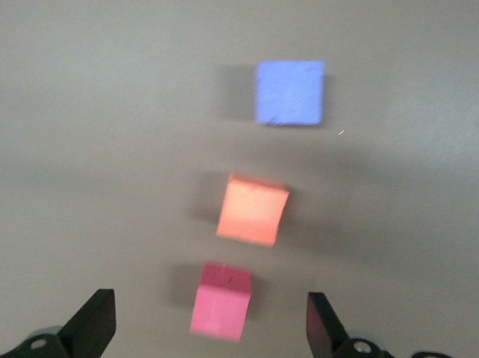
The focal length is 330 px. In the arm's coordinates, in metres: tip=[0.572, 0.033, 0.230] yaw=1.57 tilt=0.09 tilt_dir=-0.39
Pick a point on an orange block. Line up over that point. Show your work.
Orange block: at (252, 210)
Where the gripper would land: (228, 215)
Error right in the image ≈ 0.026 m
Error up in the image ≈ 0.005 m
Image right, in the arm's axes = (cos(yaw), sin(yaw)) = (cos(1.57), sin(1.57)) = (0.001, 1.000)
Image up, in the arm's axes = (-sin(yaw), cos(yaw)) = (-1.000, 0.001)
Move = error right × image right + error up × image up = 0.026 × (0.001, 1.000) + 0.005 × (-1.000, 0.001) = (-0.005, 0.026) m
Goal = tip + move = (0.572, 0.033) + (-0.005, 0.026) = (0.567, 0.059) m
Length of the move = √((-0.005)² + 0.026²) = 0.026 m
Lined up before moving (within 0.02 m)? 0.026 ≥ 0.02, so no
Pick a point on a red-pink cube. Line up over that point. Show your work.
Red-pink cube: at (222, 301)
Where the gripper would land: (228, 215)
Error right in the image ≈ -0.009 m
Error up in the image ≈ -0.102 m
Image right, in the arm's axes = (cos(yaw), sin(yaw)) = (cos(1.57), sin(1.57)) = (0.001, 1.000)
Image up, in the arm's axes = (-sin(yaw), cos(yaw)) = (-1.000, 0.001)
Move = error right × image right + error up × image up = -0.009 × (0.001, 1.000) + (-0.102) × (-1.000, 0.001) = (0.102, -0.009) m
Goal = tip + move = (0.572, 0.033) + (0.102, -0.009) = (0.674, 0.024) m
Length of the move = √(0.102² + (-0.009)²) = 0.102 m
Lined up before moving (within 0.02 m)? 0.102 ≥ 0.02, so no
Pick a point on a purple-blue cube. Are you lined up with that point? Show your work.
Purple-blue cube: at (290, 93)
Where the gripper would land: (228, 215)
Error right in the image ≈ 0.063 m
Error up in the image ≈ 0.124 m
Image right, in the arm's axes = (cos(yaw), sin(yaw)) = (cos(1.57), sin(1.57)) = (0.001, 1.000)
Image up, in the arm's axes = (-sin(yaw), cos(yaw)) = (-1.000, 0.001)
Move = error right × image right + error up × image up = 0.063 × (0.001, 1.000) + 0.124 × (-1.000, 0.001) = (-0.124, 0.063) m
Goal = tip + move = (0.572, 0.033) + (-0.124, 0.063) = (0.448, 0.096) m
Length of the move = √((-0.124)² + 0.063²) = 0.139 m
Lined up (within 0.02 m)? 0.139 ≥ 0.02, so no
